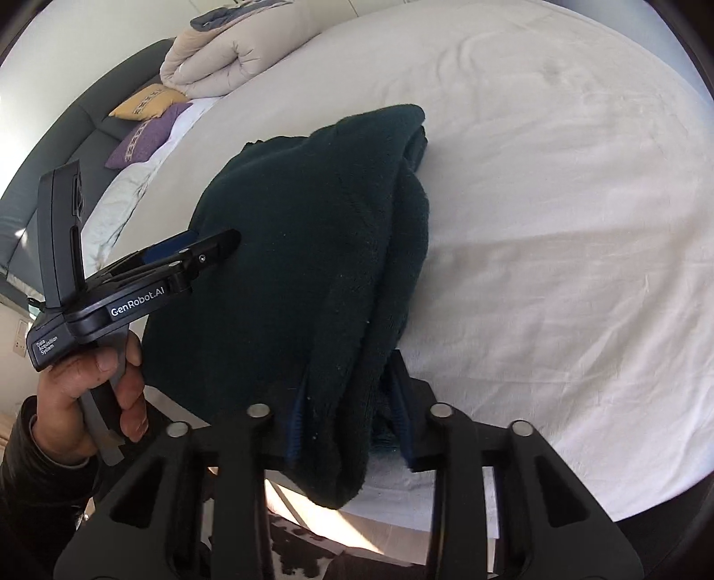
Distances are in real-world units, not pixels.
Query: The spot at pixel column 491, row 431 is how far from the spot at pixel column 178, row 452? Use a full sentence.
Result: The straight-line distance between the spot at pixel column 178, row 452 and the spot at pixel column 491, row 431 is 8.8 centimetres.
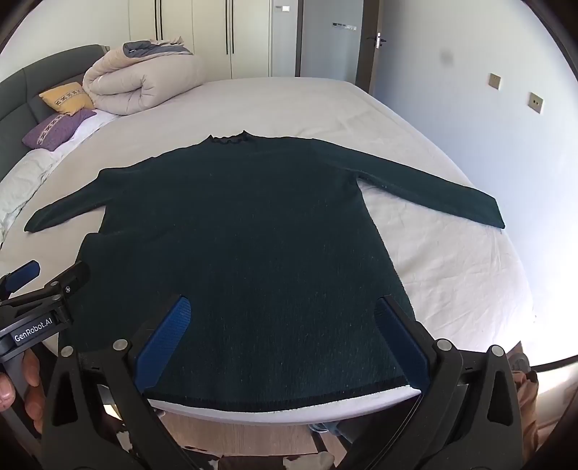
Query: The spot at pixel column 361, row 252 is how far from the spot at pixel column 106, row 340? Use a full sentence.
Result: The straight-line distance between the spot at pixel column 106, row 340 and the spot at pixel column 361, row 252 is 37.6 centimetres.
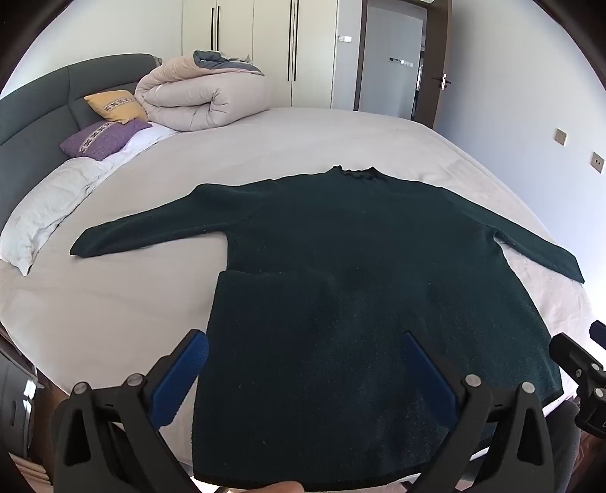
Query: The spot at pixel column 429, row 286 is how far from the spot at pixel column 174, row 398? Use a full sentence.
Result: The straight-line distance between the spot at pixel column 174, row 398 and the spot at pixel column 429, row 286 is 30.0 centimetres.
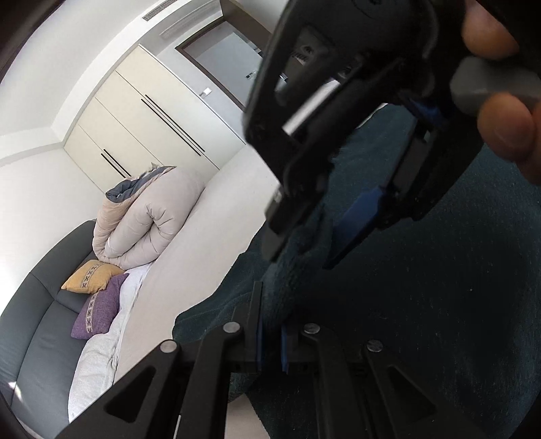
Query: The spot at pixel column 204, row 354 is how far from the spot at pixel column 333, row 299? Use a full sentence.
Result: The straight-line distance between the spot at pixel column 333, row 299 and the spot at pixel column 204, row 354 is 12.8 centimetres.
